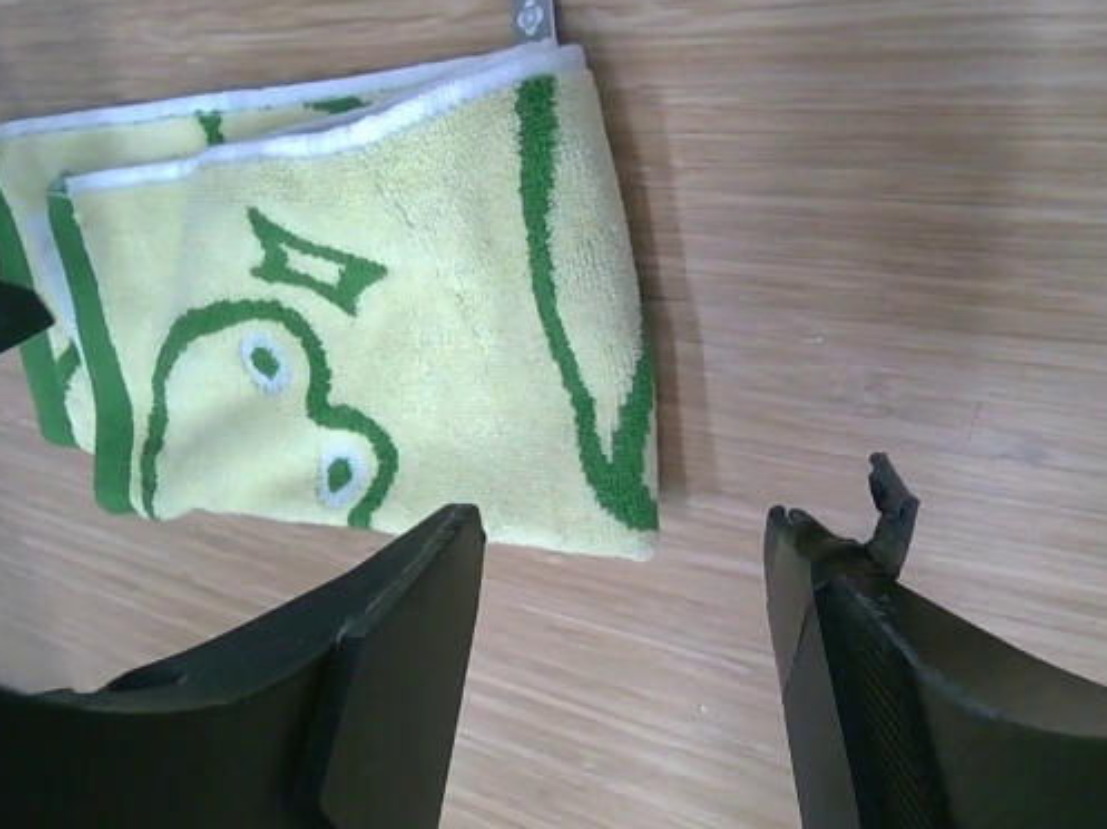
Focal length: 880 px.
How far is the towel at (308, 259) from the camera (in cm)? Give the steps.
Real size ≈ 12.6 cm
Edges: (283, 91), (349, 525)
Size in the image = √((349 − 283)² + (525 − 91)²) = 439 px
Depth = focal length × real size ÷ size in the image = 880 × 12.6 ÷ 439 = 25.3 cm
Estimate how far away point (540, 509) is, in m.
0.234
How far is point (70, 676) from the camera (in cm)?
45.3
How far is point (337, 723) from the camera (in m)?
0.079
